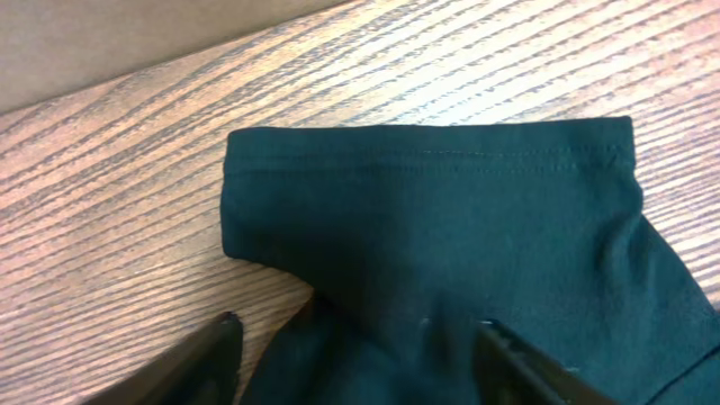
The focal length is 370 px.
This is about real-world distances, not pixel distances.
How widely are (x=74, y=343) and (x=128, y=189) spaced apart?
64mm

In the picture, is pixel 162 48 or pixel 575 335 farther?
pixel 162 48

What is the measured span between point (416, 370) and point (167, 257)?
0.107 meters

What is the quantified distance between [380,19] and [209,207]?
106 millimetres

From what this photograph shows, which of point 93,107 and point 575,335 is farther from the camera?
point 93,107

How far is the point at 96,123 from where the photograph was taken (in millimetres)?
154

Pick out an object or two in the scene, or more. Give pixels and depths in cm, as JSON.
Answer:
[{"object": "short sleeve", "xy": [428, 214], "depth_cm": 13.7}]

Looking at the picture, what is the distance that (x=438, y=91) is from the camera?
0.490ft

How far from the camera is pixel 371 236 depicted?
0.137m

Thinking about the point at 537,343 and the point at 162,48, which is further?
the point at 162,48

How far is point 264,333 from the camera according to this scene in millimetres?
140

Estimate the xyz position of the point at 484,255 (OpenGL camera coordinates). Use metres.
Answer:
(0.045, -0.019, -0.135)

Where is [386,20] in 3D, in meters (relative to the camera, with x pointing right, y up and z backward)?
(0.010, 0.077, -0.154)

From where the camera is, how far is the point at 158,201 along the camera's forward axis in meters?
0.149

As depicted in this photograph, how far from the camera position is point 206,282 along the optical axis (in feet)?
0.472

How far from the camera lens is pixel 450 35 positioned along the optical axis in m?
0.152

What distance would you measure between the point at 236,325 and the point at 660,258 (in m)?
0.148

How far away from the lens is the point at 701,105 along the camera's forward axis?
144 mm
